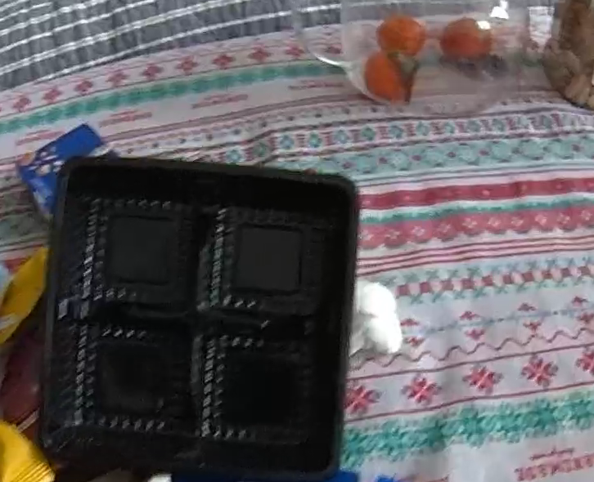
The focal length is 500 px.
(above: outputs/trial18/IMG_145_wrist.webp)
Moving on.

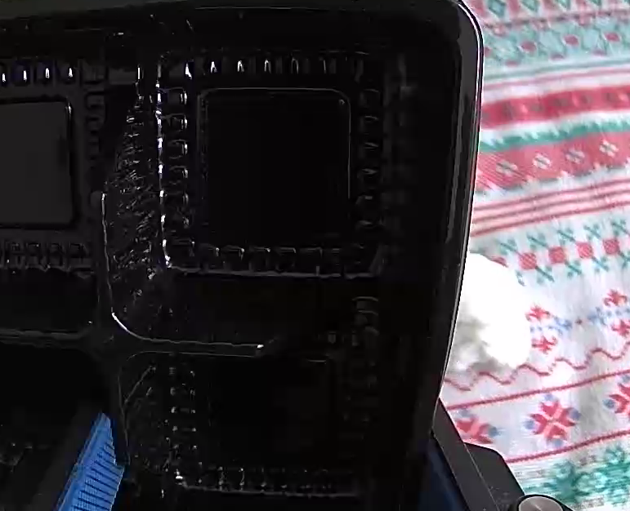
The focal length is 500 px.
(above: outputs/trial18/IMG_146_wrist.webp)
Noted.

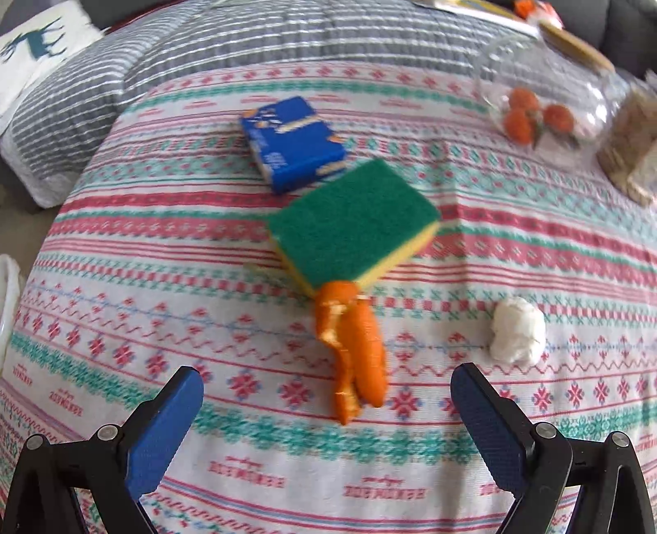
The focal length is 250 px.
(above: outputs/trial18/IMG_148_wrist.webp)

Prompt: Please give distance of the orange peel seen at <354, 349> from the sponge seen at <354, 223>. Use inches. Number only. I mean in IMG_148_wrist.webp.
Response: 2.6

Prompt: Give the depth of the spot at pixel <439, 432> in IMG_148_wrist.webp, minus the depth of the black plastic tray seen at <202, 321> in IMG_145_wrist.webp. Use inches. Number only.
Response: -3.4

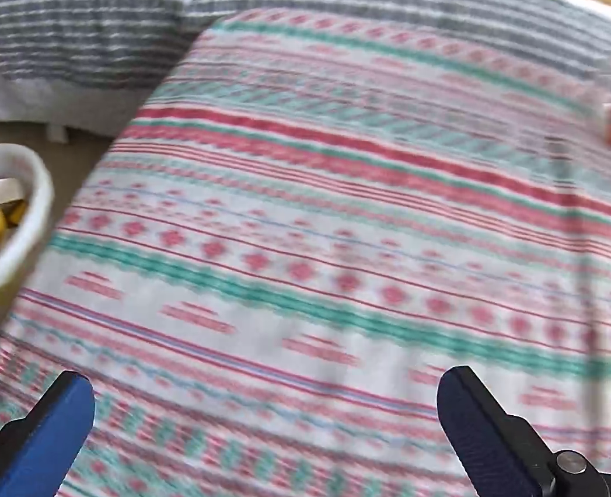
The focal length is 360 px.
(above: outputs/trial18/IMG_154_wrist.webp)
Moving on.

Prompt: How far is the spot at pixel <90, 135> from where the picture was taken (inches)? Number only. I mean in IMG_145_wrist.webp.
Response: 15.3

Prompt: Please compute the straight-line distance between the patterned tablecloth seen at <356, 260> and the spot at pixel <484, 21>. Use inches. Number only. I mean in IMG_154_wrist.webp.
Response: 15.1

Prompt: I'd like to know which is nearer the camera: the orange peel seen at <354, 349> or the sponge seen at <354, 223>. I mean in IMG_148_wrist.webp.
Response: orange peel

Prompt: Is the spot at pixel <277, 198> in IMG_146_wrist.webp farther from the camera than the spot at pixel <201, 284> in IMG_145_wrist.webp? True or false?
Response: False.

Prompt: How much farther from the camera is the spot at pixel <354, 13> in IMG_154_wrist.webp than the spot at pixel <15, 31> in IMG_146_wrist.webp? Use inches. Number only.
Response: 15.0

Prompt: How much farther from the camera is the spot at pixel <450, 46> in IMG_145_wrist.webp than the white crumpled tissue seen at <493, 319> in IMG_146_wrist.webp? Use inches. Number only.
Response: 8.1

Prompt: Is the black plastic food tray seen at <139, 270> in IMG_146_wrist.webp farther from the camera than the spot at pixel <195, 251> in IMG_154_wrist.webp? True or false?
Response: False.

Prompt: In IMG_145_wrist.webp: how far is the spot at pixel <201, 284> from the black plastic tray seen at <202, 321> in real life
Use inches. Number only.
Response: 0.5

